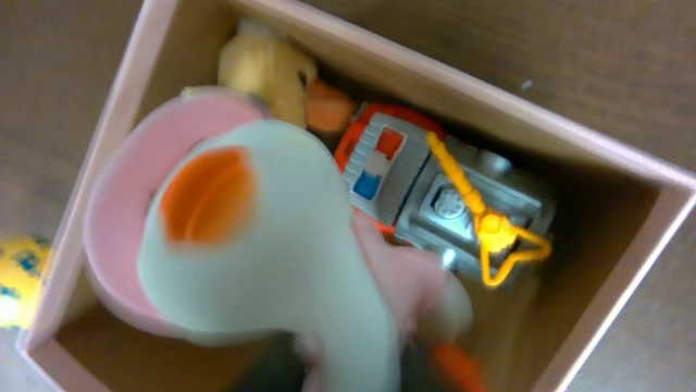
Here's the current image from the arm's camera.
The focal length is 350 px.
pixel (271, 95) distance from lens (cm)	16.1
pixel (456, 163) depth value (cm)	13.1
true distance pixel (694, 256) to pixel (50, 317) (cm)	31.2
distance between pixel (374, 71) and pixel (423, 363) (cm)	11.0
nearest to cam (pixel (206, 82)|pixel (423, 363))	pixel (423, 363)
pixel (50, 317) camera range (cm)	16.7
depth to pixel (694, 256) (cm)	17.0
